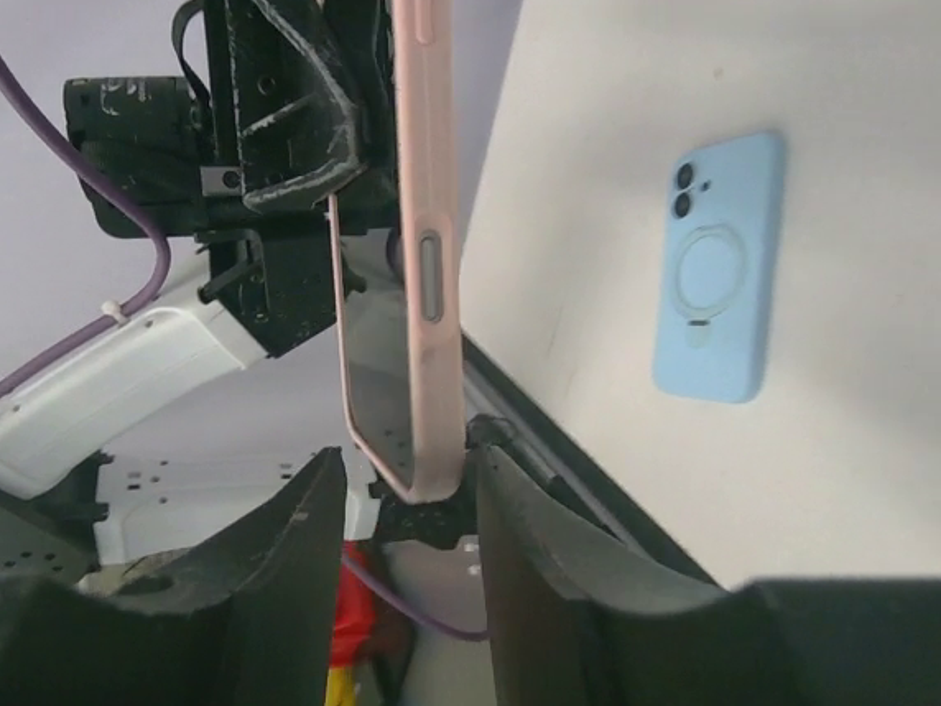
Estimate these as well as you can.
I need to line up with the pink phone case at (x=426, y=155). How far sideways? Roughly is fine.
right: 3 millimeters
Is the gripper going to be short of the pink phone case even after moving 70 millimeters in the direction it points?
a: No
b: Yes
a
